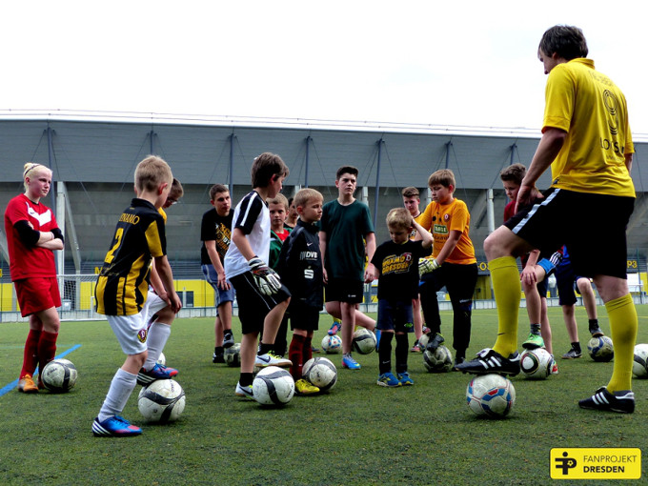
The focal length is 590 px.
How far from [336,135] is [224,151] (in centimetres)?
613

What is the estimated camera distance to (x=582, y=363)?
600 cm

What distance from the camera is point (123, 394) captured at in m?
3.37

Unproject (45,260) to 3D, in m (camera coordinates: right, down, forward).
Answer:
(-2.42, 0.15, 5.14)

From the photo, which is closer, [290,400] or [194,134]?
[290,400]

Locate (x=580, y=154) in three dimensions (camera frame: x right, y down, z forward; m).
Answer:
(1.52, -0.52, 3.50)

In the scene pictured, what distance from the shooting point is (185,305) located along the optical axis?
24.1m

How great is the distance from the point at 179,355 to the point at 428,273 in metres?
3.55

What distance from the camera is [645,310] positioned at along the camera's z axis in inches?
723

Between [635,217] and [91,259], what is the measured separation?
34278 millimetres

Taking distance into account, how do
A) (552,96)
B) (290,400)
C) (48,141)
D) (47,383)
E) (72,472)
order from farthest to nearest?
(48,141), (47,383), (290,400), (552,96), (72,472)

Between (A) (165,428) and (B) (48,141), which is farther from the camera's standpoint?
(B) (48,141)

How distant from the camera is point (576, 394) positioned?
4.20 metres

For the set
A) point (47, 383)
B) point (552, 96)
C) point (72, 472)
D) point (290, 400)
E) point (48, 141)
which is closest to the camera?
point (72, 472)

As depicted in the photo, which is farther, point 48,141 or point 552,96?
point 48,141

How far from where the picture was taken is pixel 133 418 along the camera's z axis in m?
3.79

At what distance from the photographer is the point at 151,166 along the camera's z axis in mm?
3584

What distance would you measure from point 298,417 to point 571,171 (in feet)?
7.29

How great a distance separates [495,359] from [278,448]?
133 cm

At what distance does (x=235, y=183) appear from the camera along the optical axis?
33000 millimetres

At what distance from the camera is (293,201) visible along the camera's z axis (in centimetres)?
615

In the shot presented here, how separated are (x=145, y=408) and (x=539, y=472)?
229 centimetres

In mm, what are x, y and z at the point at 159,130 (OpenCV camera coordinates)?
(-8428, -5789, 30312)
